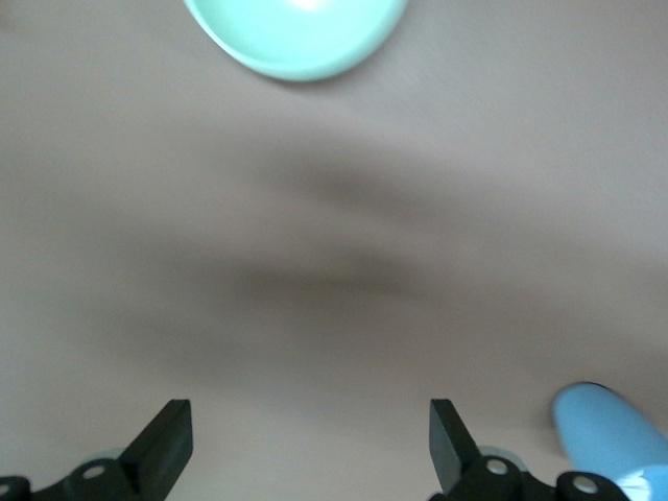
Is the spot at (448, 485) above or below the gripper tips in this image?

below

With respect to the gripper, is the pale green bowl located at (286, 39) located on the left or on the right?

left

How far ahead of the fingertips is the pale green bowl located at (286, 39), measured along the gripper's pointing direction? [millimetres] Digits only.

120

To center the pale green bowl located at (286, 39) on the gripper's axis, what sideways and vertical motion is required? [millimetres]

left 24; up 196

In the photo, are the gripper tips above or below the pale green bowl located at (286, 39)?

below

